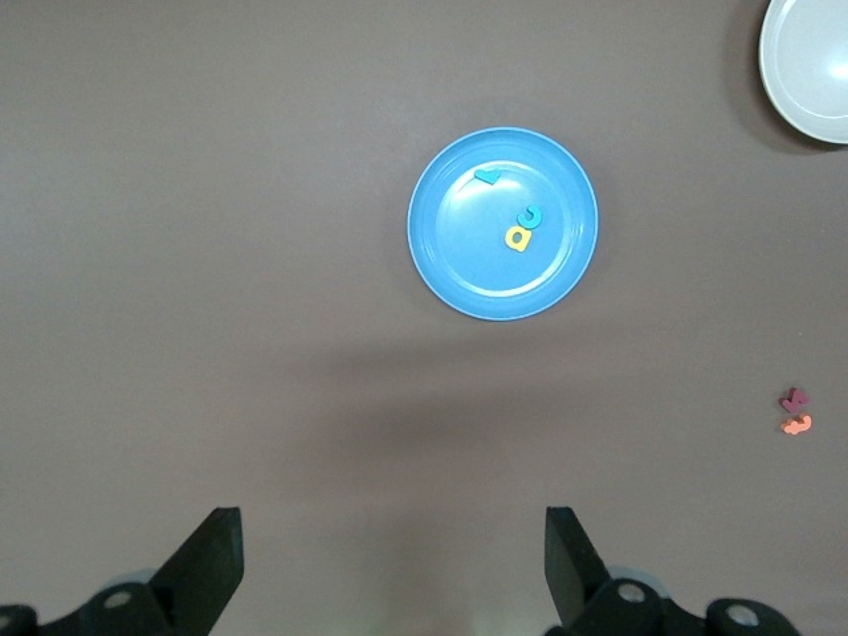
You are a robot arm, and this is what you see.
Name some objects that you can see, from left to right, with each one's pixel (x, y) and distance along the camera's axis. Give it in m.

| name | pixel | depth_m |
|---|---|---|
| blue plate | [502, 223] | 0.547 |
| yellow foam letter | [525, 235] | 0.547 |
| orange foam piece | [794, 425] | 0.586 |
| white plate | [803, 44] | 0.509 |

